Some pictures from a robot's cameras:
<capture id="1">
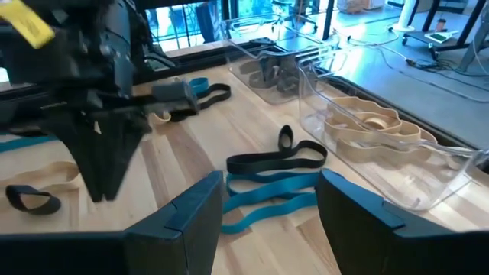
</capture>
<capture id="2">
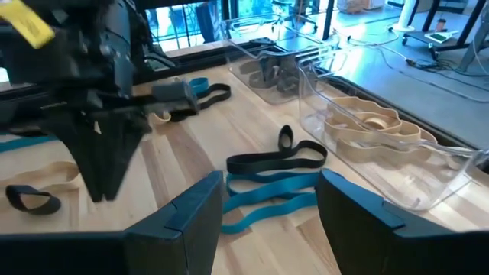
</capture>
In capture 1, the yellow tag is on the left.
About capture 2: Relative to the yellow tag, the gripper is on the right.
